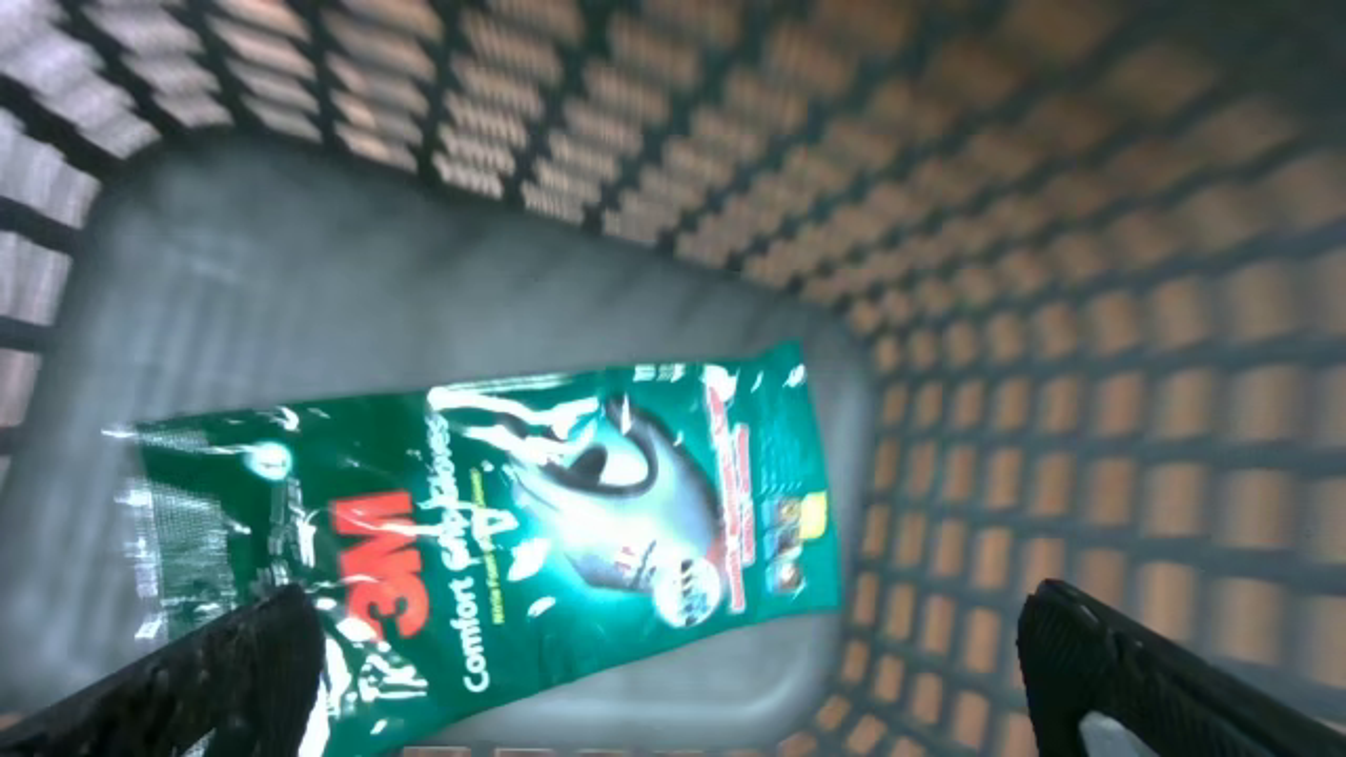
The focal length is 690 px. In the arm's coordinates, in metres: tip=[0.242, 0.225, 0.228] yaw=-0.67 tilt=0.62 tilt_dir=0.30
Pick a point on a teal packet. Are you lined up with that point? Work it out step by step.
Teal packet: at (531, 526)
Spot straight below the gripper: (486, 478)
Gap right in the image ≈ 0.019 m
Gap up in the image ≈ -0.021 m
Image right, in the arm's axes = (cos(yaw), sin(yaw)) = (cos(-0.67), sin(-0.67)) = (0.784, -0.621)
Image up, in the arm's axes = (-sin(yaw), cos(yaw)) = (0.621, 0.784)
Move = gap right × image right + gap up × image up = 0.019 × (0.784, -0.621) + (-0.021) × (0.621, 0.784) = (0.002, -0.028) m
Goal = tip + move = (0.242, 0.225) + (0.002, -0.028) = (0.244, 0.197) m
Length of the move = √(0.002² + (-0.028)²) = 0.028 m
Lined up (within 0.02 m)? 0.028 ≥ 0.02, so no
